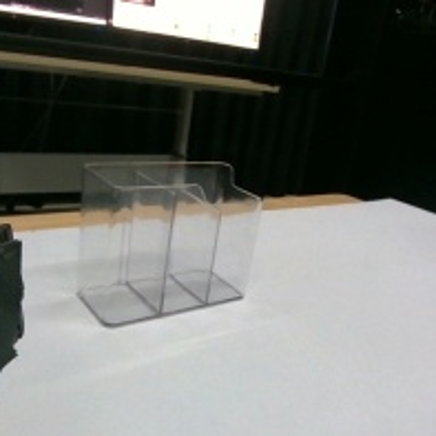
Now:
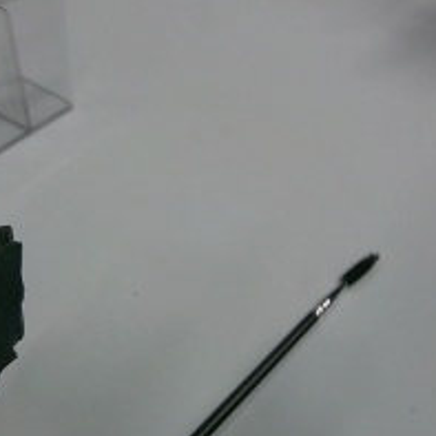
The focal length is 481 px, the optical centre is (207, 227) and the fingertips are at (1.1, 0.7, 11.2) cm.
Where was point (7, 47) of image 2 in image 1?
[210, 251]
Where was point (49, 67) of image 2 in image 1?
[233, 269]
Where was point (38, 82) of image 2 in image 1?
[221, 277]
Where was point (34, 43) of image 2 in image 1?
[229, 246]
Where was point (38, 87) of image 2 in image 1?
[220, 280]
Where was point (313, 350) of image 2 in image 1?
out of view
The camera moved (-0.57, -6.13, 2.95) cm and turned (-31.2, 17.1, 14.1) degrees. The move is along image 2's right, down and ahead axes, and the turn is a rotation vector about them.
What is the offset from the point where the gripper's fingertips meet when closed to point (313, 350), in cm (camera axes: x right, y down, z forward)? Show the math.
Same point in image 1: out of view, so can't triangulate
Estimated depth ≈ 22.4 cm
Right of the camera = (x - centre x) * depth / focal length = (313 - 207) * 22.4 / 481 = 4.9 cm
Down from the camera = (y - centre y) * depth / focal length = (350 - 227) * 22.4 / 481 = 5.7 cm
From the fingertips = (right, down, depth) - fingertips = (4.9, 5.7, 22.4) - (1.1, 0.7, 11.2) = (3.8, 5.0, 11.2) cm
Between the fingers? no
